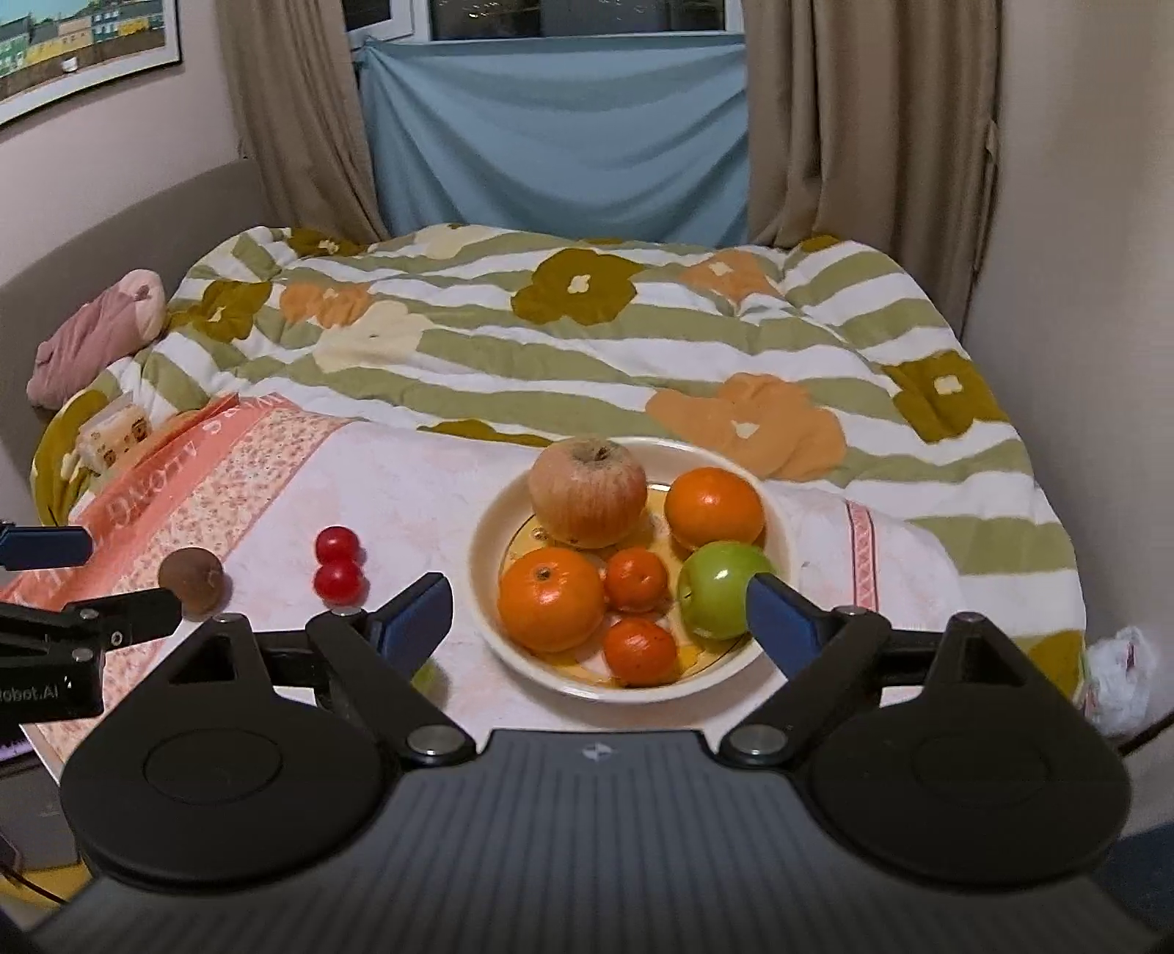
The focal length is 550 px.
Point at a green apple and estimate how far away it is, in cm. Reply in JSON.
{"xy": [715, 577], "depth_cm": 26.8}
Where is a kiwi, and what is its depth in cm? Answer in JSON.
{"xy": [193, 574], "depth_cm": 29.9}
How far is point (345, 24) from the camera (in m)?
1.067
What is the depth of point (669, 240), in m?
1.452
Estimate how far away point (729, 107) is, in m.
1.185
